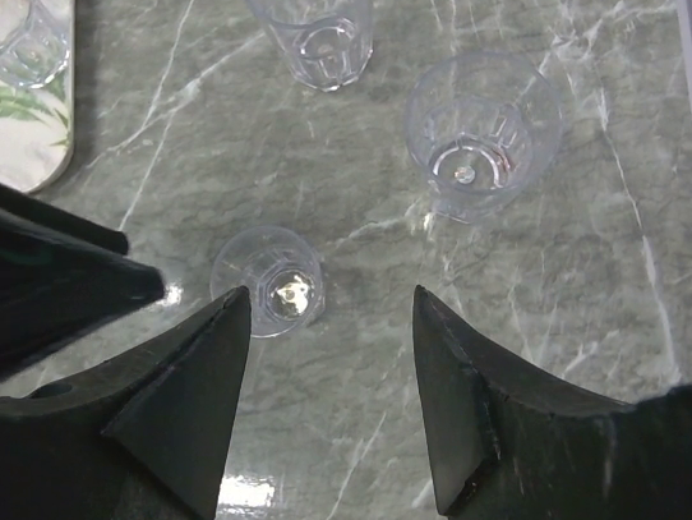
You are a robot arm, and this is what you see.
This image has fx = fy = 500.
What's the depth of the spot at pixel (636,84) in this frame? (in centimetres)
34.8 cm.

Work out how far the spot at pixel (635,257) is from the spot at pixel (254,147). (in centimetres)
27.6 cm.

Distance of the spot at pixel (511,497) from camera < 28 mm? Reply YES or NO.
NO.

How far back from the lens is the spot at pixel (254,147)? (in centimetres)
37.7 cm.

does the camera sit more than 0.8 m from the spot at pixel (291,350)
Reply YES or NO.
NO.

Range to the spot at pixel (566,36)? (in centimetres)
36.2 cm.

